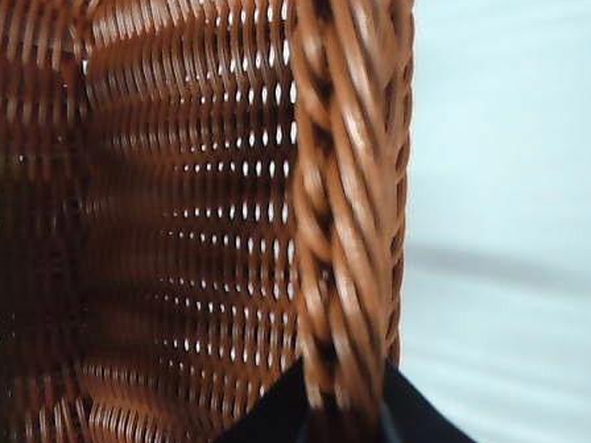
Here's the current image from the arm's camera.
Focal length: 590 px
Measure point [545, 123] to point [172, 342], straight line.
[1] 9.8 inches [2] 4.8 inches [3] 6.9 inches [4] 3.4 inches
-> [3]
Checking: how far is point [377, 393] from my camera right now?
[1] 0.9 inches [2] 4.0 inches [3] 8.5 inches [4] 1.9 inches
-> [2]
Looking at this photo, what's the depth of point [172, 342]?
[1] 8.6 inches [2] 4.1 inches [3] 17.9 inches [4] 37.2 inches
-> [1]
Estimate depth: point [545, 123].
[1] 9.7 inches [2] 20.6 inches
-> [1]
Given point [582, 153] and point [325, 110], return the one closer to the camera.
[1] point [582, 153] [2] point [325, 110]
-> [2]
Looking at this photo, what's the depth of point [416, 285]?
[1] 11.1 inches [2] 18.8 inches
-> [1]
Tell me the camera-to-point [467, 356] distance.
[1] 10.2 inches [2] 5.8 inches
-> [1]
